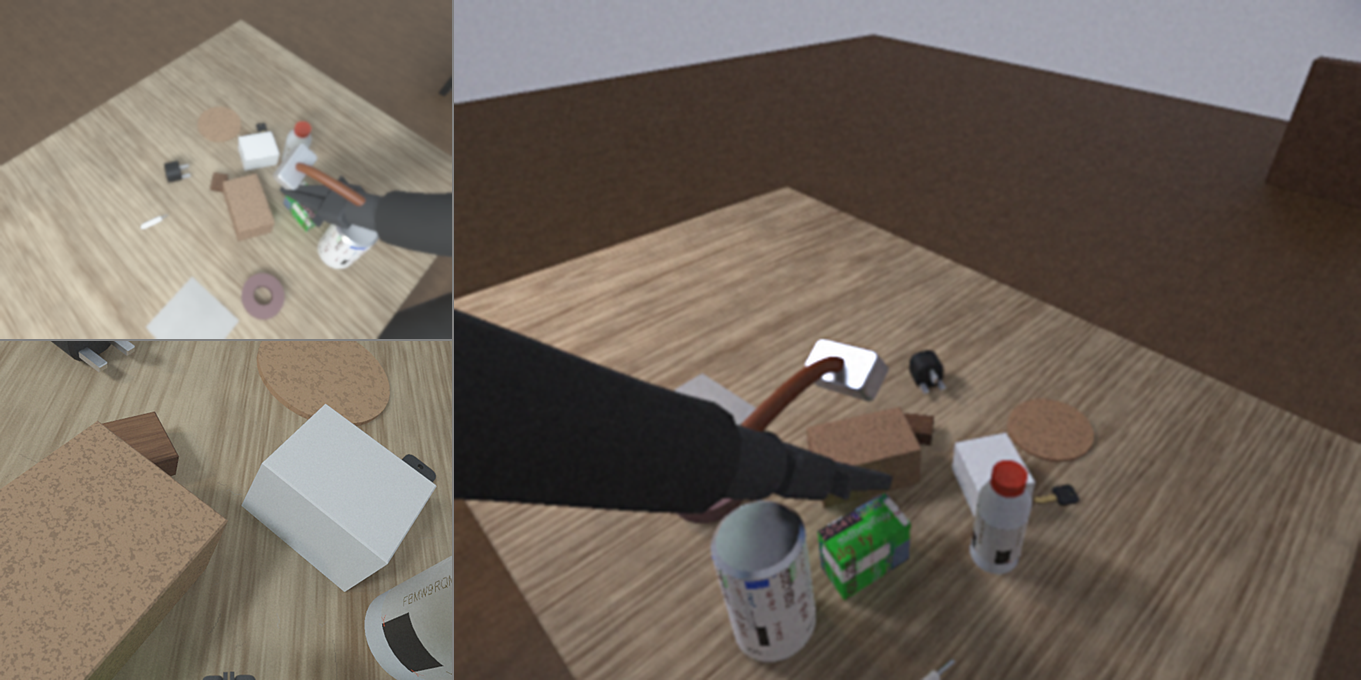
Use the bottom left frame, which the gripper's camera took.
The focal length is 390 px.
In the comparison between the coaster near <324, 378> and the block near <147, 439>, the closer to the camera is the block.
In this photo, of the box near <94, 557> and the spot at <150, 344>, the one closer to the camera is the box near <94, 557>.
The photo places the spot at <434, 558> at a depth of 219 millimeters.
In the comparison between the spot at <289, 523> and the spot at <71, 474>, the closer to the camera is the spot at <71, 474>.
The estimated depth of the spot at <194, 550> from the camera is 134 millimeters.
